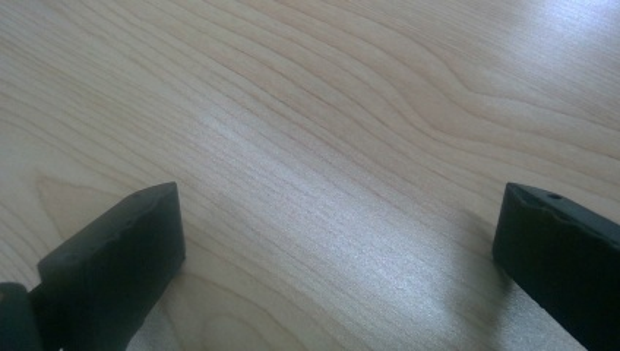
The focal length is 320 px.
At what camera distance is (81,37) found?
0.14 metres

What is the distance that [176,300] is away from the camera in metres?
0.09

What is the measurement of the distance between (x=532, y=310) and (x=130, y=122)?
14.5 centimetres

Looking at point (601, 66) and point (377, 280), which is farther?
point (601, 66)

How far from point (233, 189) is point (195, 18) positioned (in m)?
0.09

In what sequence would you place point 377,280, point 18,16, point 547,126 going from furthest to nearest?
point 18,16 → point 547,126 → point 377,280

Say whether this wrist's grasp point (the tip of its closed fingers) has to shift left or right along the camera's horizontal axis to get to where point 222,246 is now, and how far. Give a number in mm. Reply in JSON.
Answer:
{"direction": "left", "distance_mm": 35}

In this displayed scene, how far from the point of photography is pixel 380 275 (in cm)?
9.4

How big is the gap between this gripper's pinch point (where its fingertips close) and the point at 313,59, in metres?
0.06

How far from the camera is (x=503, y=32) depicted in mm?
138

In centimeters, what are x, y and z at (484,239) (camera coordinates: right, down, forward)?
(5.4, 2.0, 9.8)

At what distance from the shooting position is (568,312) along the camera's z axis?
6.4 centimetres

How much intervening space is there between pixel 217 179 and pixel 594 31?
17.1cm

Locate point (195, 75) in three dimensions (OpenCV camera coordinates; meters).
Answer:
(-0.046, -0.040, 0.127)

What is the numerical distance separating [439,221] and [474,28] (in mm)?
94

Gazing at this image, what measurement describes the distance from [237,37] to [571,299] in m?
0.14

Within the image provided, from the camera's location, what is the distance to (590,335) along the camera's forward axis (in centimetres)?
6.0

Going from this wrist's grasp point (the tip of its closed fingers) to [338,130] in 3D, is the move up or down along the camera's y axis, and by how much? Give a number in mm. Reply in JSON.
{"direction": "up", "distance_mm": 23}

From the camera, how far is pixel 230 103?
0.12 m

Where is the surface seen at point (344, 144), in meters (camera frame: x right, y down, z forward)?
(0.012, -0.011, 0.113)

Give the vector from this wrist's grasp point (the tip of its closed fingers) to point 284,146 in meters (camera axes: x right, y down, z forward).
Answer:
(-0.018, -0.017, 0.001)

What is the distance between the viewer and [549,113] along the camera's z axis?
11.9 cm

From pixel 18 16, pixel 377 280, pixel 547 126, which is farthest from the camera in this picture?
pixel 18 16

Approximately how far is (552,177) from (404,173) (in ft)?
0.17

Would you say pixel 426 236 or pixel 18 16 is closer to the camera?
pixel 426 236

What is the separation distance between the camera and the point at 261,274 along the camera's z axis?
0.308ft
